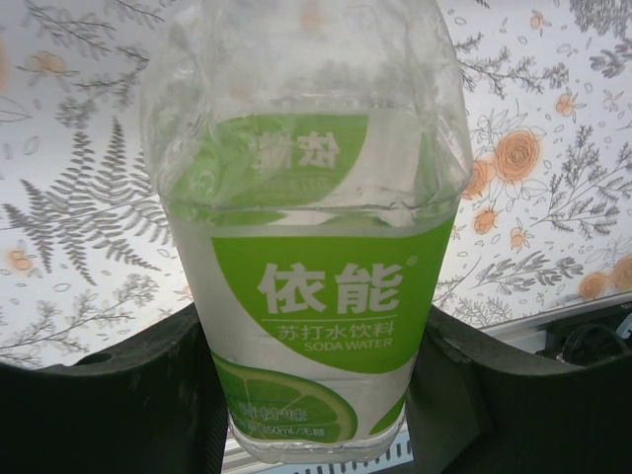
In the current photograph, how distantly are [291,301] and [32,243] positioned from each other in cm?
24.6

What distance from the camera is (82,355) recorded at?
27.4 cm

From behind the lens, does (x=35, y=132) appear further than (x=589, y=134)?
No

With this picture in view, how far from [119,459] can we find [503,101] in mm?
312

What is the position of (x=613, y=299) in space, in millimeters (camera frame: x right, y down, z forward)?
(290, 60, 369)

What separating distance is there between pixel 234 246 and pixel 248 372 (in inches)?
1.37

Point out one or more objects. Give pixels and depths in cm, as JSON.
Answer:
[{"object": "bright green label", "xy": [316, 286], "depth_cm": 7.0}]

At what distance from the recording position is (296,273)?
69 millimetres

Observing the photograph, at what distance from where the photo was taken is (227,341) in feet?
0.269

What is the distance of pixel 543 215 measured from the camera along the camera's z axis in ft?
1.057

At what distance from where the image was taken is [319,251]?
0.066 m

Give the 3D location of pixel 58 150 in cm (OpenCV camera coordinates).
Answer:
(-15.4, -5.3, 23.3)

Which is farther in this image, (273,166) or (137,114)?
(137,114)

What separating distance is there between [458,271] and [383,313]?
268 millimetres

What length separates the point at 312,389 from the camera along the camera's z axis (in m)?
0.088

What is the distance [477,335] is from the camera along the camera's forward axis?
90 mm

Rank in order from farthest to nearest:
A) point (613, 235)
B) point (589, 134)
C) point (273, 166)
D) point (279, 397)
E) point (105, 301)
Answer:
point (613, 235) > point (589, 134) > point (105, 301) > point (279, 397) > point (273, 166)

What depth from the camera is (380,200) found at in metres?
0.065
